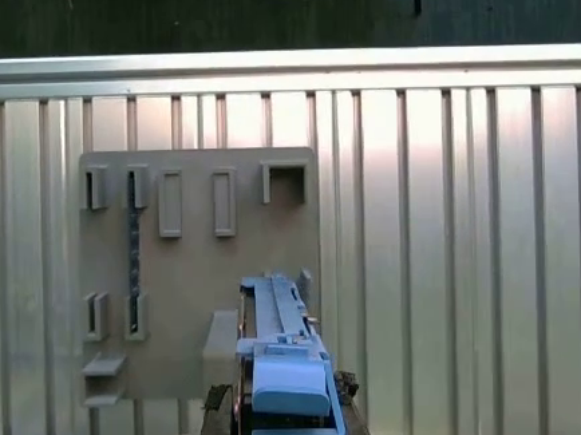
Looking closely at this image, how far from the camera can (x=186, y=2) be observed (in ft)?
4.07

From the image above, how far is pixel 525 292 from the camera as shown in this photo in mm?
486

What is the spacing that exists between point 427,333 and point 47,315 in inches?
13.25

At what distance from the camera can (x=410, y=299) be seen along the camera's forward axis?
0.48m

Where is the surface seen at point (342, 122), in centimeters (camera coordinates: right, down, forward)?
(4.5, -8.4, 46.6)

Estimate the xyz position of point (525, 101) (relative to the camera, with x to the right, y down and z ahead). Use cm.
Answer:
(20.6, -10.3, 47.6)

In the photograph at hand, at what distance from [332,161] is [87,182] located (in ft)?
0.69

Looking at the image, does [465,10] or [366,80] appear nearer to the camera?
[366,80]

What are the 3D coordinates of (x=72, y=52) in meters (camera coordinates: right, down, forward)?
(-0.531, -0.402, 1.232)

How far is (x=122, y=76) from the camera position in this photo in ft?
1.50

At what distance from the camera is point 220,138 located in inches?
18.12

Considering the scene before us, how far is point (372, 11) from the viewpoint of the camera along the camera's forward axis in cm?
126.8

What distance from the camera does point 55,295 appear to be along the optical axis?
0.46 metres

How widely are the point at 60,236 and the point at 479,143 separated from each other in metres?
0.38

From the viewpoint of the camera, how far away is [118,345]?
454 mm

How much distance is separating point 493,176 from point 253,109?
21.9 centimetres

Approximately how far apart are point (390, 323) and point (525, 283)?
0.12 meters

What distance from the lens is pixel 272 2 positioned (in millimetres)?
1251

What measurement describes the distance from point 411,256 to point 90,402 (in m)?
0.30

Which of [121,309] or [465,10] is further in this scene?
[465,10]

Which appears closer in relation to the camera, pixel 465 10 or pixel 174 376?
pixel 174 376
